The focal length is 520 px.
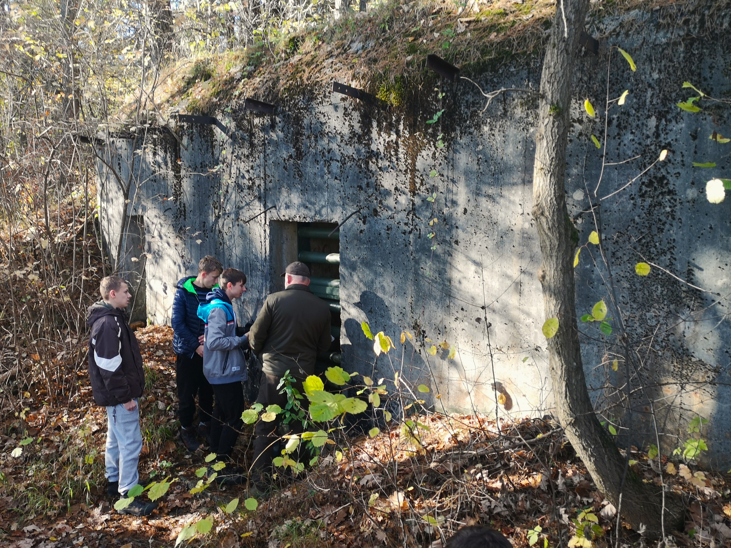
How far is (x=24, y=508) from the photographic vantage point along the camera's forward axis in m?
4.78

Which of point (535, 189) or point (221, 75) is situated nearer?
point (535, 189)

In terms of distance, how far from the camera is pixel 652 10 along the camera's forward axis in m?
3.52

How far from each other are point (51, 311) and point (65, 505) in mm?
2787

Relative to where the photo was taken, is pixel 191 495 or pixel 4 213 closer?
pixel 191 495

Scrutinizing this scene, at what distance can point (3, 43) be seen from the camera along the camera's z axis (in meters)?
7.90

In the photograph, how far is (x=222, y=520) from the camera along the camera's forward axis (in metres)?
4.17

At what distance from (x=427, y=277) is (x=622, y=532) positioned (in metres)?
2.45

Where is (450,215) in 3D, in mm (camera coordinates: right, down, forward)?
(751, -510, 4543)

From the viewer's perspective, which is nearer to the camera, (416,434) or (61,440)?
(416,434)

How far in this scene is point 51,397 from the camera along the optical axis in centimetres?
628

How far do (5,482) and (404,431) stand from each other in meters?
4.13

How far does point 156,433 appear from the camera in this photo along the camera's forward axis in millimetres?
5621

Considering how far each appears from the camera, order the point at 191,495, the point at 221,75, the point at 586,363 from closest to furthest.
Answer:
the point at 586,363 < the point at 191,495 < the point at 221,75

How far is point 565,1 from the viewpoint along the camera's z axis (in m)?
3.10

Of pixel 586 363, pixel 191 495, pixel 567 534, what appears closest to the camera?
pixel 567 534

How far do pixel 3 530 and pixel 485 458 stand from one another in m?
4.10

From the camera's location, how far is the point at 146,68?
827 cm

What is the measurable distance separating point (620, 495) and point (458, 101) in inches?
126

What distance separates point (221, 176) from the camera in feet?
21.2

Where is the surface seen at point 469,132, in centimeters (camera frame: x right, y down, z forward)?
(88, -120, 438)

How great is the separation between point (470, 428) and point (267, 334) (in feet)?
6.86

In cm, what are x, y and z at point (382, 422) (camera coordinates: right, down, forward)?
(18, 152, 530)
